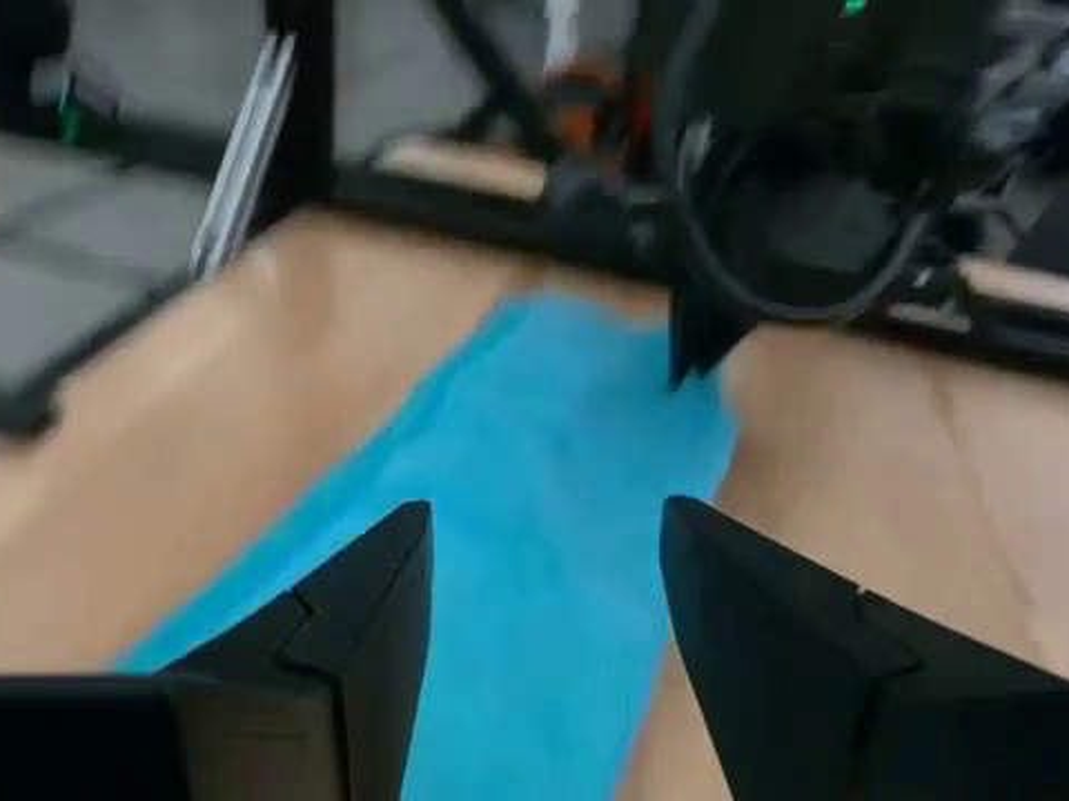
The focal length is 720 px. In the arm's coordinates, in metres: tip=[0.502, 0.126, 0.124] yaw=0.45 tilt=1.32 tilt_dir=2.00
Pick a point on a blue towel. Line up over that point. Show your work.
Blue towel: pixel (544, 437)
Going straight down, the gripper lands: below the picture
Error right in the picture ≈ 0.033 m
Error up in the picture ≈ 0.185 m
Picture right, in the arm's axes = (cos(yaw), sin(yaw)) = (cos(0.45), sin(0.45)) = (0.900, 0.435)
Picture up, in the arm's axes = (-sin(yaw), cos(yaw)) = (-0.435, 0.900)
Move = error right × picture right + error up × picture up = 0.033 × (0.900, 0.435) + 0.185 × (-0.435, 0.900) = (-0.051, 0.181) m
New position = tip + move = (0.502, 0.126) + (-0.051, 0.181) = (0.451, 0.307) m
Length of the move = √((-0.051)² + 0.181²) = 0.188 m
Lined up before moving (within 0.02 m)? 0.188 ≥ 0.02, so no
